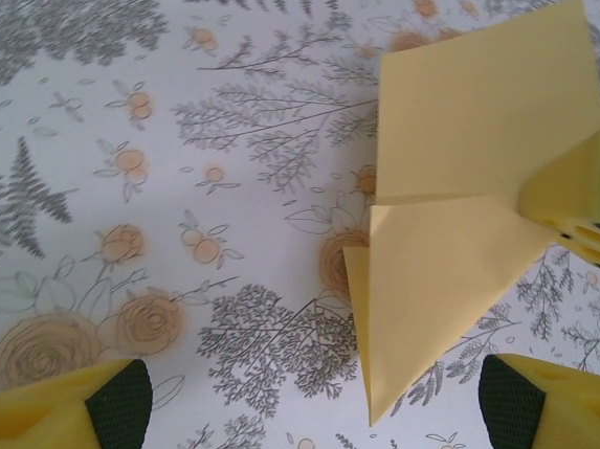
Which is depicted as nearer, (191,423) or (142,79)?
(191,423)

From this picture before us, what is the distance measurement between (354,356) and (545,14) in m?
0.20

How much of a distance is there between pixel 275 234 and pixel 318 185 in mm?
40

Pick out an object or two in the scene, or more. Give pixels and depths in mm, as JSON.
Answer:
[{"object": "paper", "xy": [460, 215], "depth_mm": 171}]

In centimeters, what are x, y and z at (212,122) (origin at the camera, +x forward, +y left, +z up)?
(22.9, 4.9, 5.7)

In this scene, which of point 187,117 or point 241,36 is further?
point 241,36

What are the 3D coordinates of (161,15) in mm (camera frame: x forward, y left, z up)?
(245, 83, 126)

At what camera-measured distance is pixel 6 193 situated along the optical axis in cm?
18.6

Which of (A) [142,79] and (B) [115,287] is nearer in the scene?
(B) [115,287]

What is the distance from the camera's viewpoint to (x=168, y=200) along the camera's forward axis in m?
0.21

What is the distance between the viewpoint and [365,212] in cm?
23.6

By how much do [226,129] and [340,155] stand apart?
0.07 meters

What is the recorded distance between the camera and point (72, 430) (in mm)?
66

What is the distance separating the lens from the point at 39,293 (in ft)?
0.58

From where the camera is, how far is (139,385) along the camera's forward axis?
90 millimetres

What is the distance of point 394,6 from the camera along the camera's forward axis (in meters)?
0.31

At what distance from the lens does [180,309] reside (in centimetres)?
18.9

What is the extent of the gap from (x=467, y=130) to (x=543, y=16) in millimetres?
71
